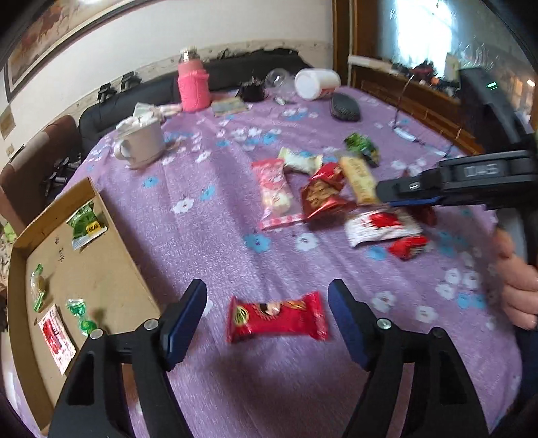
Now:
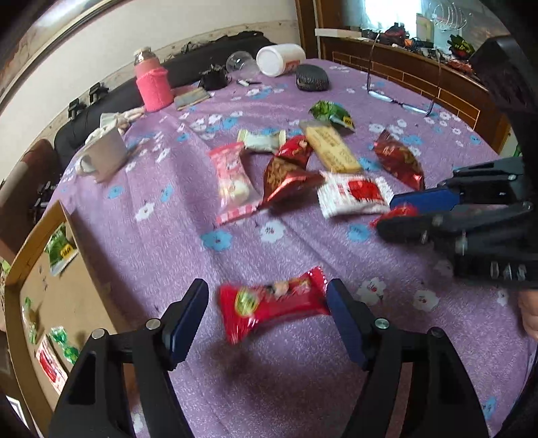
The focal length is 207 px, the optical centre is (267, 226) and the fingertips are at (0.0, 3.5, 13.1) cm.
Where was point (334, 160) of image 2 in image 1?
[362, 189]
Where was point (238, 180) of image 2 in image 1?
[281, 193]
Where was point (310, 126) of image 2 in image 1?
[344, 156]
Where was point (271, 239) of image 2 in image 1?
[305, 248]
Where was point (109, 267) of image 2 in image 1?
[141, 251]
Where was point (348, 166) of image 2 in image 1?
[374, 196]
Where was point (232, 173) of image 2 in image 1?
[277, 186]
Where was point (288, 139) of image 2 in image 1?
[324, 164]
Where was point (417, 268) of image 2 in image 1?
[422, 288]
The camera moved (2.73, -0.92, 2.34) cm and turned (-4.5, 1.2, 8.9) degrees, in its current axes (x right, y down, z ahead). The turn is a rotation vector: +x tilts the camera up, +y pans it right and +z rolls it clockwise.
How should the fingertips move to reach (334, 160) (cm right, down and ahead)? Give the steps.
Same point in image 1: (362, 189)
Lens distortion: too large to triangulate
Depth ≈ 17.6 cm
Right of the camera ≈ 6.1 cm
Down from the camera ≈ -6.0 cm
From the fingertips = (right, down, depth) − fingertips = (6.1, -6.0, 17.6) − (0.0, 3.5, 13.1) = (6.1, -9.5, 4.5) cm
Between the fingers? no
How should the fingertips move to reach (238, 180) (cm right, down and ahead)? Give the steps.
Same point in image 1: (281, 193)
Lens distortion: small
Corrected for the turn = (281, 193) rotated by (4.5, -1.2, -8.9) degrees = (270, 175)
Shift in x = 270 − 238 = 32 px
Pixels from centre = 270 − 267 = 3 px
Depth = (focal length × move right − pixels from centre × move ahead) ÷ shift = (207 × 2.73 − 3 × 2.34) ÷ 32 = (565.11 − 7.02) ÷ 32 = 558.09 ÷ 32 = 17.4 cm
Right of the camera = (x − centre x) × depth ÷ focal length = (238 − 267) × 17.4 ÷ 207 = -2.4 cm
Down from the camera = (y − centre y) × depth ÷ focal length = (180 − 226) × 17.4 ÷ 207 = -3.9 cm
From the fingertips = (right, down, depth) − fingertips = (-2.4, -3.9, 17.4) − (0.0, 3.5, 13.1) = (-2.4, -7.4, 4.3) cm
Between the fingers? no
